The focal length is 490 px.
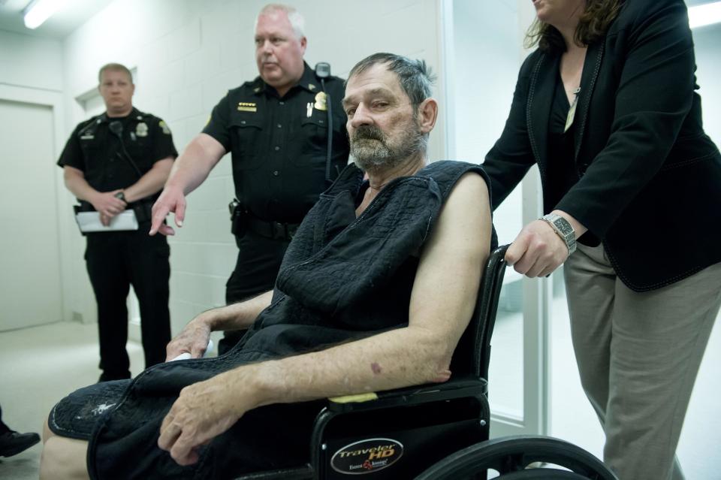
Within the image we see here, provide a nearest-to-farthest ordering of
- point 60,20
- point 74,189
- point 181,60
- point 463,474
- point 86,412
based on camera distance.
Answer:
point 463,474, point 86,412, point 74,189, point 181,60, point 60,20

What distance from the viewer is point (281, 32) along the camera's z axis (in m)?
2.07

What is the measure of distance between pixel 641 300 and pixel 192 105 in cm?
305

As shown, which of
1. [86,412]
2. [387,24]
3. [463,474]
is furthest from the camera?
[387,24]

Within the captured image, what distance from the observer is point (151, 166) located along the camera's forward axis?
9.48ft

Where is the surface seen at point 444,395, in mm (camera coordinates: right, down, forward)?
(137, 253, 802)

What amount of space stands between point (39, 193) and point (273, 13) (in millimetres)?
4143

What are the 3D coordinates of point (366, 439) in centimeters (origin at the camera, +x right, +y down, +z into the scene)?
(1, 31, 77)

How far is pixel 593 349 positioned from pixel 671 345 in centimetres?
21

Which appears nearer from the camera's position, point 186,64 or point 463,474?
point 463,474

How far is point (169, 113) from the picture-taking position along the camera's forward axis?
11.8 ft

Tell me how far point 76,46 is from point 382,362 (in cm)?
527

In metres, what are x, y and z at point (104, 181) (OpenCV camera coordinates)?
(-1.48, -0.34, 2.86)

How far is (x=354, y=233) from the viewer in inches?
39.5

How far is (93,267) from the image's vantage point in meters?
2.77

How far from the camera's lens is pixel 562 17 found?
1117mm

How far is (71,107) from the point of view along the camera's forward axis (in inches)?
196

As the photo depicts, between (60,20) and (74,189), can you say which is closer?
(74,189)

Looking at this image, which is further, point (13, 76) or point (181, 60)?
point (13, 76)

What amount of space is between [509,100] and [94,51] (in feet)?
12.8

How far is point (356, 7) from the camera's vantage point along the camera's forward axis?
2342 mm

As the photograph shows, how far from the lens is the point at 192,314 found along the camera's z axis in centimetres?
348

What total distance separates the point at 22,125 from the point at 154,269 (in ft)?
11.1
